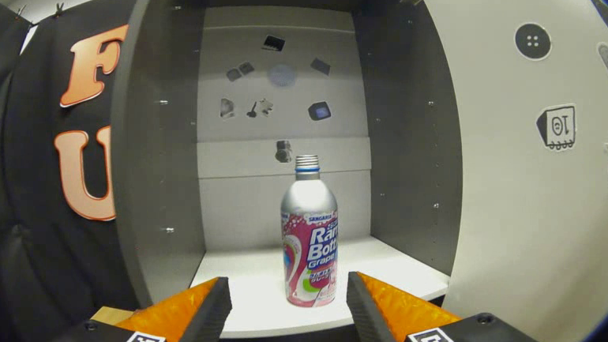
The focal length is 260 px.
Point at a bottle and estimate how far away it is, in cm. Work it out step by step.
Pixel: (308, 208)
Edges: (282, 231), (337, 230)
Apparent span = √((337 − 282)² + (231 − 230)²) = 55 px
Actual span ≈ 5.9 cm
Distance from the camera = focal length × actual span ÷ apparent span = 260 × 5.9 ÷ 55 = 27.9 cm
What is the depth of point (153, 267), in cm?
20.4
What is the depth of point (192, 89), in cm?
42.9
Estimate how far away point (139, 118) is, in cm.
20.5
